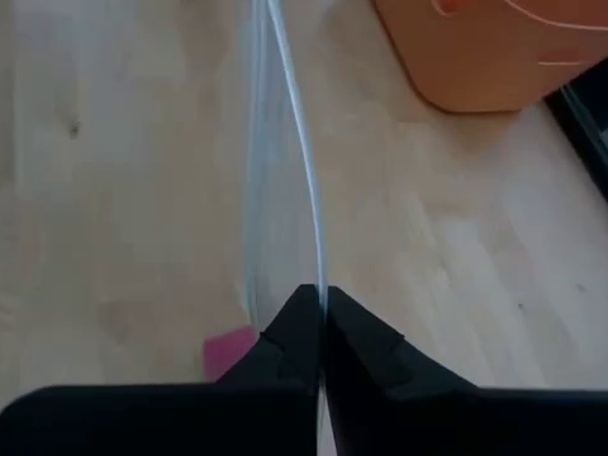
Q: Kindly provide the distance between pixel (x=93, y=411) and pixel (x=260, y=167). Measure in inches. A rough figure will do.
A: 12 inches.
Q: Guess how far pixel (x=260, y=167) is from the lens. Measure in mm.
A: 319 millimetres.
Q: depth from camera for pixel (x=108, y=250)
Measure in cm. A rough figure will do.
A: 26 centimetres.
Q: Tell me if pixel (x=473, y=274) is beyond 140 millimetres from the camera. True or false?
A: True.
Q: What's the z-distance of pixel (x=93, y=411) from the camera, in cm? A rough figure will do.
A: 3 centimetres.
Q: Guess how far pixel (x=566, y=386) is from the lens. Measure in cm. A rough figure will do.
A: 32 centimetres.
